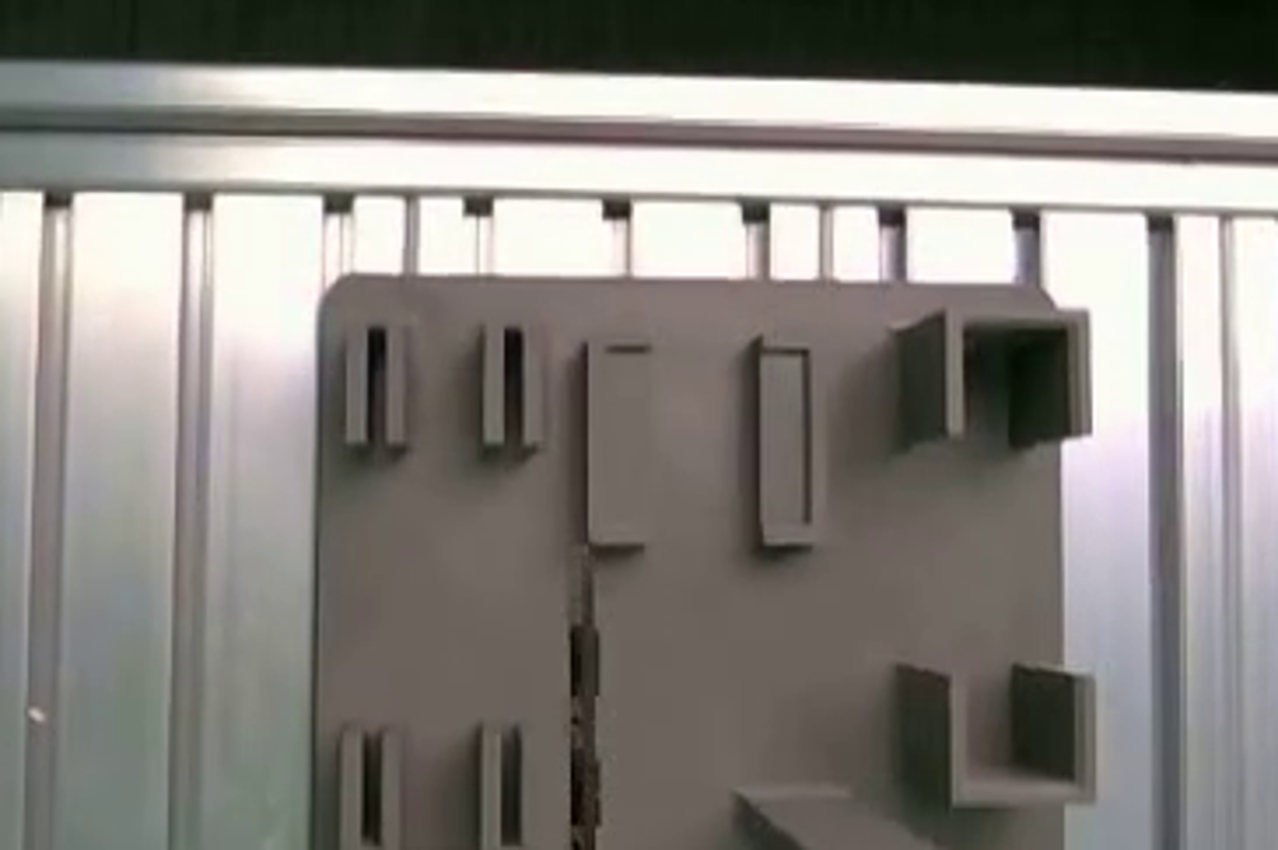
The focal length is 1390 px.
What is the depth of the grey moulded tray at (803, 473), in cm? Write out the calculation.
Actual span ≈ 20.1 cm
Opposite edges: (318, 679), (1088, 688)
Span in the image = sqrt((1088 - 318)^2 + (688 - 679)^2) = 770 px
Distance = focal length * actual span / span in the image = 1390 * 20.1 / 770 = 36.3 cm
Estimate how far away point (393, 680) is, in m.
0.381
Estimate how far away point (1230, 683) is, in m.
0.396
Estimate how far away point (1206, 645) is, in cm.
39.6
